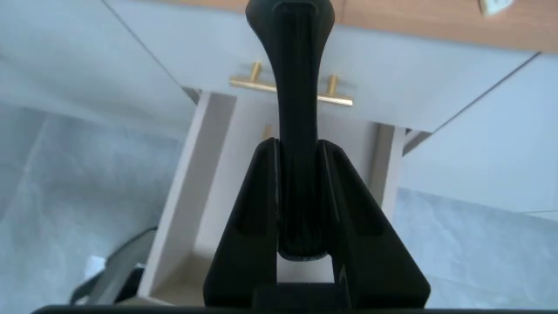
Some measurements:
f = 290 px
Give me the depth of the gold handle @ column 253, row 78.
37.8 centimetres
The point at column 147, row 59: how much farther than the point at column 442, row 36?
17.5 centimetres
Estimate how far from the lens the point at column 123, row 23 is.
33.1 centimetres
